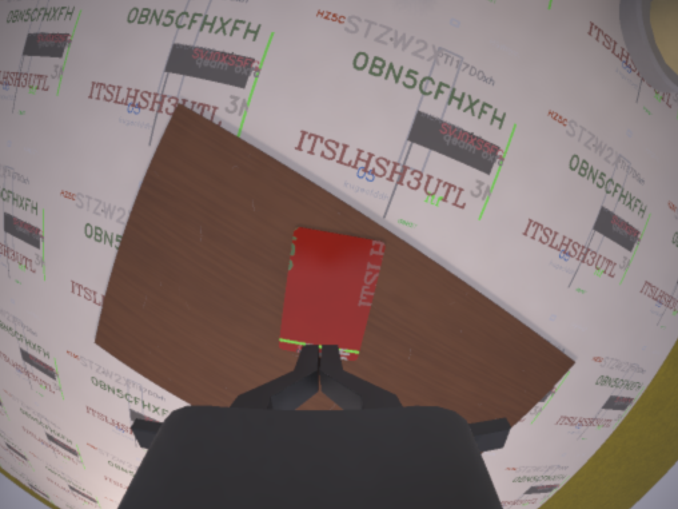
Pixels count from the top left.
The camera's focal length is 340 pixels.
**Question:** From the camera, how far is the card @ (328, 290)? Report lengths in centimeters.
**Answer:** 20.8

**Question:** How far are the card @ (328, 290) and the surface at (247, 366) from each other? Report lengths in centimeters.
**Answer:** 8.6

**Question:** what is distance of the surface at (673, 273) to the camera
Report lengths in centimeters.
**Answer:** 20.8

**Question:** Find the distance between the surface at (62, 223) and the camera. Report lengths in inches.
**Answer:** 7.7

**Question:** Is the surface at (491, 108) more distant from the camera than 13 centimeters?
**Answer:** yep

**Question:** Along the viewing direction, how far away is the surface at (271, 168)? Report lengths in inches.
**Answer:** 7.3

